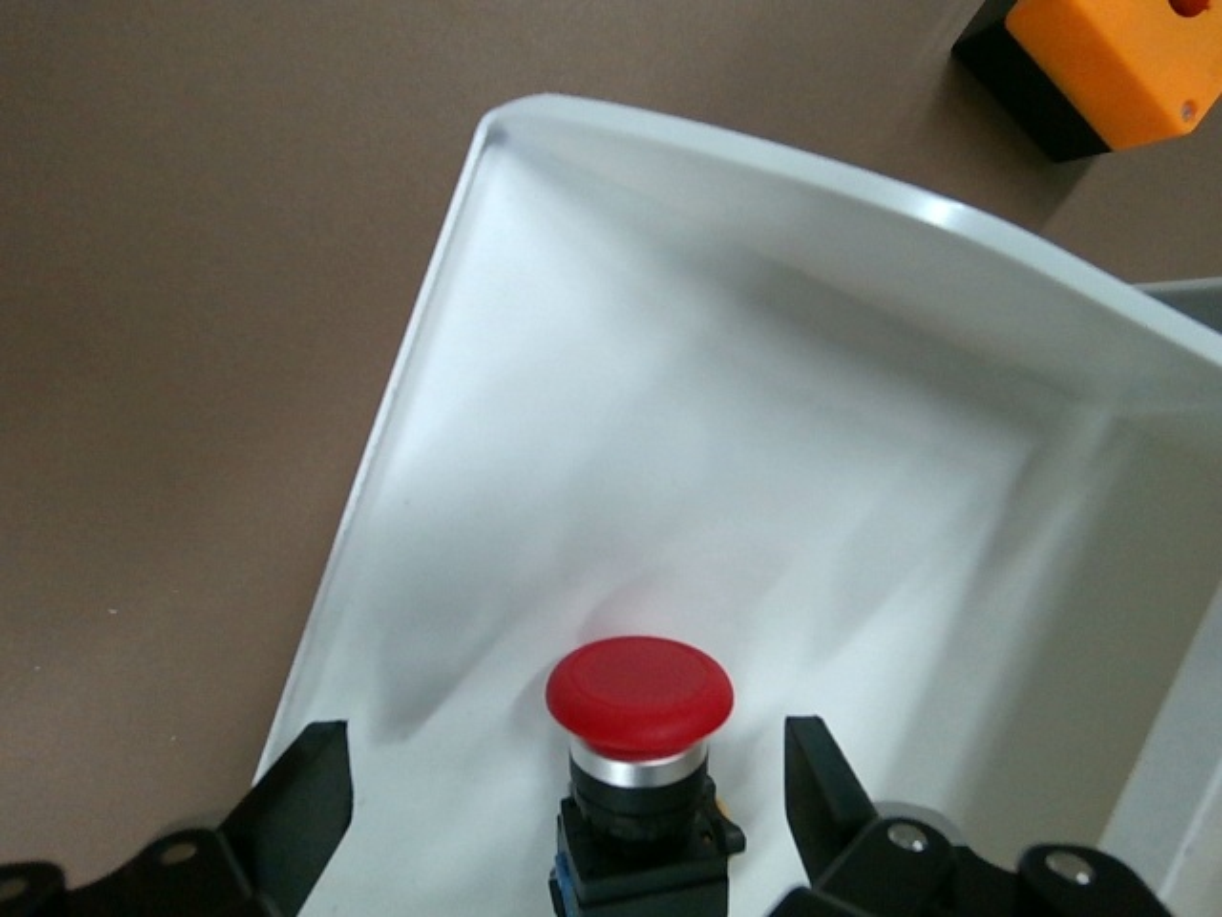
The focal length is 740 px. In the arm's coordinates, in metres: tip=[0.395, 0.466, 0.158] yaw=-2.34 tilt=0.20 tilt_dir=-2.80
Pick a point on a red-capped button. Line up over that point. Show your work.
Red-capped button: pixel (640, 694)
Where the gripper would land: (566, 730)
Gap right in the picture ≈ 0.014 m
Gap up in the picture ≈ 0.015 m
Picture right, in the arm's axes = (cos(yaw), sin(yaw)) = (cos(-2.34), sin(-2.34)) = (-0.696, -0.718)
Picture up, in the arm's axes = (-sin(yaw), cos(yaw)) = (0.718, -0.696)
Move = gap right * picture right + gap up * picture up = 0.014 * (-0.696, -0.718) + 0.015 * (0.718, -0.696) = (0.001, -0.020) m
Goal = tip + move = (0.395, 0.466) + (0.001, -0.020) = (0.396, 0.446) m
Distance to move = sqrt(0.001^2 + (-0.020)^2) = 0.02002 m
Lined up to begin with (within 0.02 m)? 0.02002 >= 0.02, so no
